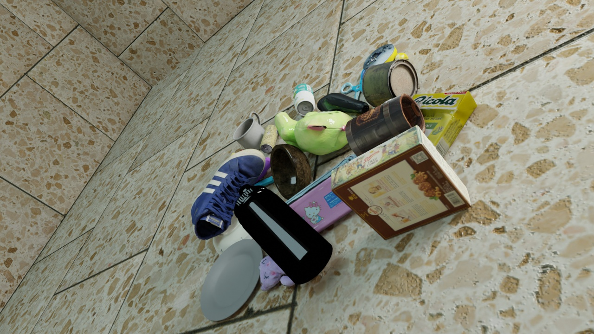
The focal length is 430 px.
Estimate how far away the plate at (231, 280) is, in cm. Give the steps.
Opposite edges: (254, 240), (207, 319)
True size ≈ 18.8 cm
Apparent size = √((254 - 207)² + (319 - 240)²) = 92 px
Distance from the camera = focal length × true size / apparent size = 430 × 18.8 / 92 = 87.9 cm
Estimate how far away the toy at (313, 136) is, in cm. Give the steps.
Opposite edges: (274, 119), (352, 118)
True size ≈ 17.1 cm
Apparent size = √((352 - 274)² + (119 - 118)²) = 78 px
Distance from the camera = focal length × true size / apparent size = 430 × 17.1 / 78 = 94.3 cm
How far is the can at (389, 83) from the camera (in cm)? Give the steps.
Opposite edges: (362, 90), (417, 74)
True size ≈ 11.7 cm
Apparent size = √((417 - 362)² + (90 - 74)²) = 57 px
Distance from the camera = focal length × true size / apparent size = 430 × 11.7 / 57 = 88.3 cm
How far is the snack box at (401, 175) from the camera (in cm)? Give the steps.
Opposite edges: (355, 212), (448, 163)
True size ≈ 15.1 cm
Apparent size = √((448 - 355)² + (212 - 163)²) = 105 px
Distance from the camera = focal length × true size / apparent size = 430 × 15.1 / 105 = 61.8 cm
